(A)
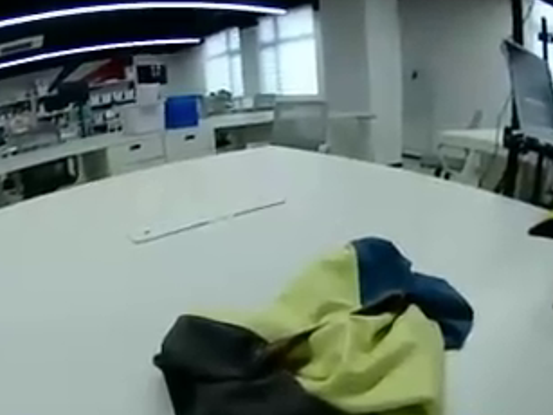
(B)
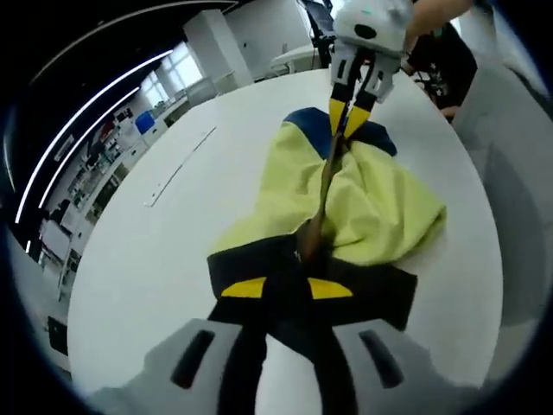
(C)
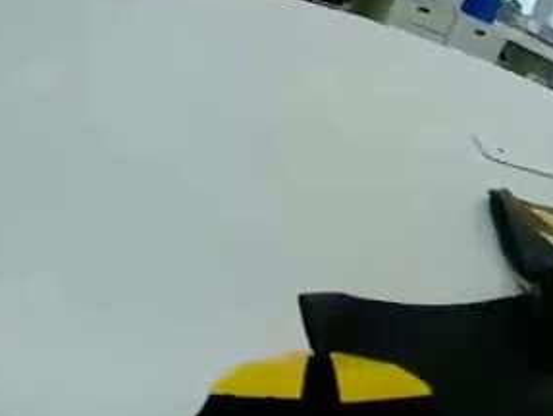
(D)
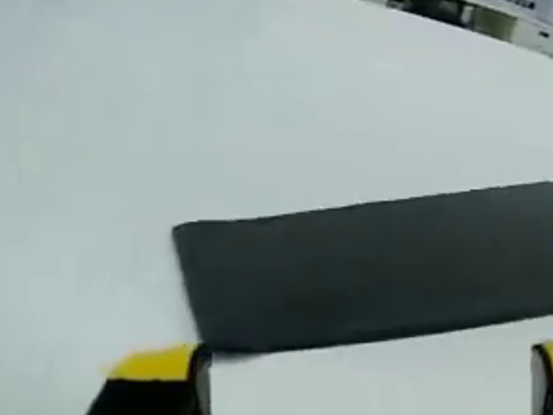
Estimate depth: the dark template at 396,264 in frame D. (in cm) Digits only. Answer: 23
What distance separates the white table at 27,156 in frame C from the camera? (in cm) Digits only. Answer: 26
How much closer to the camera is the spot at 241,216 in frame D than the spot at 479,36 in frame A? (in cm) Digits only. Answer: 402
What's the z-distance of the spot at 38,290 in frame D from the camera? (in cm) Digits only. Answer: 19
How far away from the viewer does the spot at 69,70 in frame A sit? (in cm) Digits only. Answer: 584
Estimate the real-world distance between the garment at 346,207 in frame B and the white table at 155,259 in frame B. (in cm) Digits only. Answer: 28
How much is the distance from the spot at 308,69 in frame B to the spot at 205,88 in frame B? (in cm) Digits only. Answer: 145
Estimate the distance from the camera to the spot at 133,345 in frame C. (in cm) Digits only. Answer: 18
